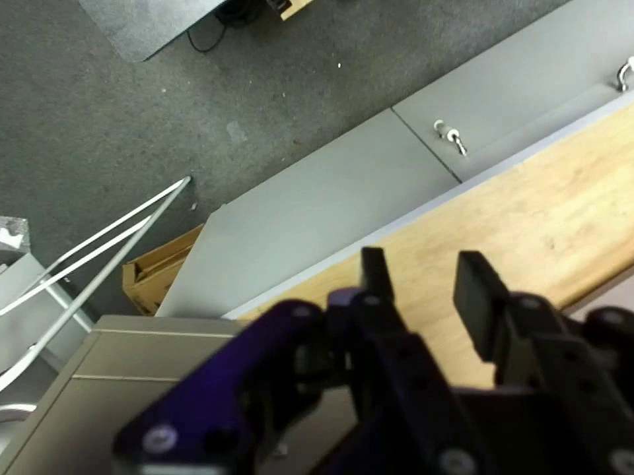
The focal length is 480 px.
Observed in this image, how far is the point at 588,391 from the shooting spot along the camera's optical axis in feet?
0.295

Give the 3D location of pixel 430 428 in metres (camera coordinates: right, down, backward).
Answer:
(0.018, 0.031, -0.079)

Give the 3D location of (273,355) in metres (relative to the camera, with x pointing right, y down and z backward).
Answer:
(-0.010, 0.027, -0.112)

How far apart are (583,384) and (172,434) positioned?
77 mm

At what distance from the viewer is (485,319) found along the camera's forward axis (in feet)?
0.456

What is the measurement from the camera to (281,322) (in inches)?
4.82

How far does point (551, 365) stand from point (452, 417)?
29 millimetres

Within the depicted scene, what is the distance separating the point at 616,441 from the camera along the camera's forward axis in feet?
0.250

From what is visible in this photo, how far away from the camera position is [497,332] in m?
0.136

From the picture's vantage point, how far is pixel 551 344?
103 millimetres

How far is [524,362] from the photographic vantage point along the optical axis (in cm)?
11.0

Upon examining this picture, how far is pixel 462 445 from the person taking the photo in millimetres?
75

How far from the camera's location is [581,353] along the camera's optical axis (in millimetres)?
99

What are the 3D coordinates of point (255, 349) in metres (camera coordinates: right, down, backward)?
(-0.014, 0.026, -0.111)
